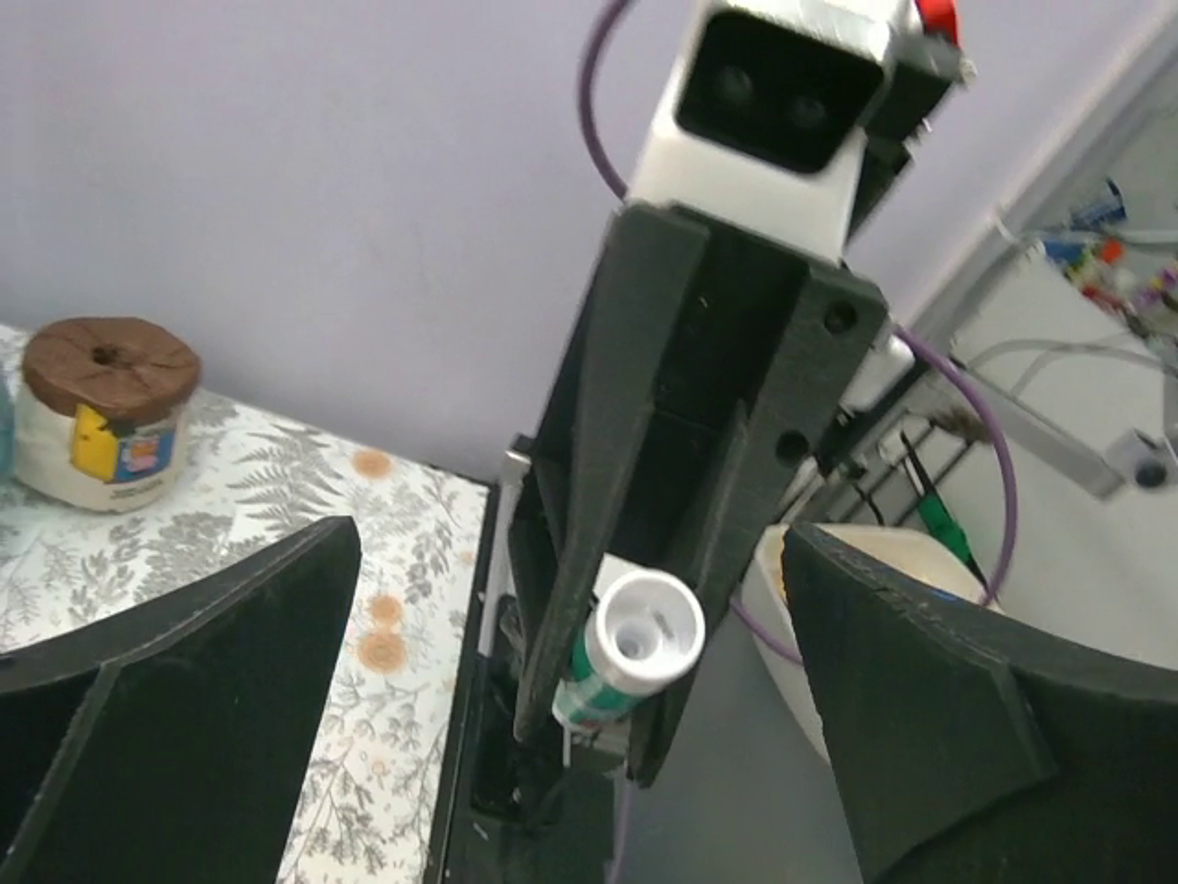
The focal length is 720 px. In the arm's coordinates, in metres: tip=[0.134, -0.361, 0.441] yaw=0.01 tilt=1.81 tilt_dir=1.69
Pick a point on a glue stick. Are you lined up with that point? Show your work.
Glue stick: pixel (639, 643)
Spot straight below the gripper: (552, 562)
Gap right in the image ≈ 0.014 m
Gap up in the image ≈ -0.025 m
Image right, in the arm's axes = (cos(yaw), sin(yaw)) = (cos(0.01), sin(0.01)) = (1.000, 0.010)
Image up, in the arm's axes = (-sin(yaw), cos(yaw)) = (-0.010, 1.000)
Move = gap right * image right + gap up * image up = 0.014 * (1.000, 0.010) + (-0.025) * (-0.010, 1.000) = (0.014, -0.025) m
Goal = tip + move = (0.134, -0.361) + (0.014, -0.025) = (0.148, -0.386) m
Distance to move = sqrt(0.014^2 + (-0.025)^2) = 0.029 m
Lined up (within 0.02 m)? 0.029 >= 0.02, so no
